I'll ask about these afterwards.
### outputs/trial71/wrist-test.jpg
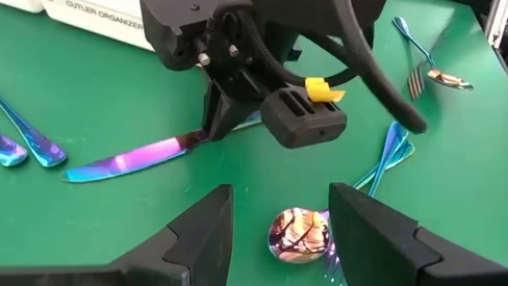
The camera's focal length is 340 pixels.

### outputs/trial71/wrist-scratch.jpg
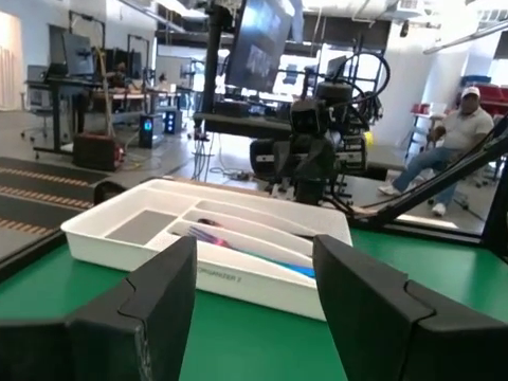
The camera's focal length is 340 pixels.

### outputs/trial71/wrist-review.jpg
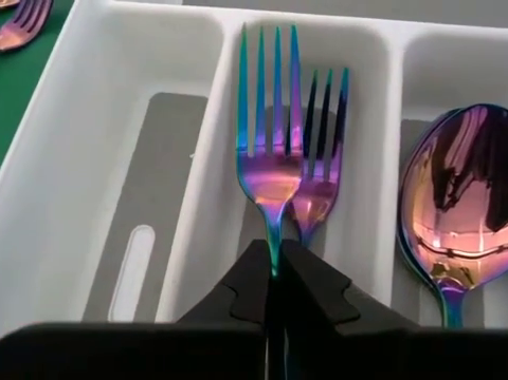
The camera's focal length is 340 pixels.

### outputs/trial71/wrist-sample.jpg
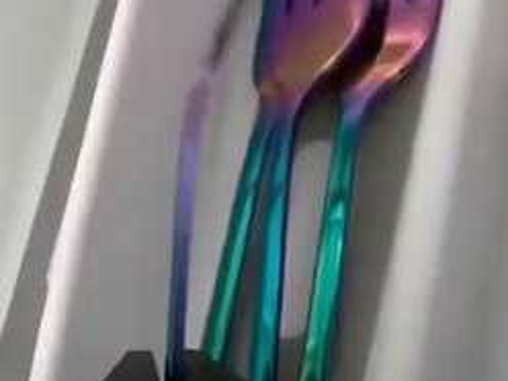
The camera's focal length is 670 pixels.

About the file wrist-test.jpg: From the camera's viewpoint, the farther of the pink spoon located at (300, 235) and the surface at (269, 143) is the surface at (269, 143).
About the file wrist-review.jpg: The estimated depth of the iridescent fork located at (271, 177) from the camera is 111 mm.
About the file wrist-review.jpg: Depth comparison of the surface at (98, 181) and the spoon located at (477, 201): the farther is the surface at (98, 181).
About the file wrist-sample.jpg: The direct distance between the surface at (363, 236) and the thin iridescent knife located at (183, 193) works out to 37 mm.
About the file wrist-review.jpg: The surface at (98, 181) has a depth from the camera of 141 mm.
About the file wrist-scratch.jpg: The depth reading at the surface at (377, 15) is 5338 mm.
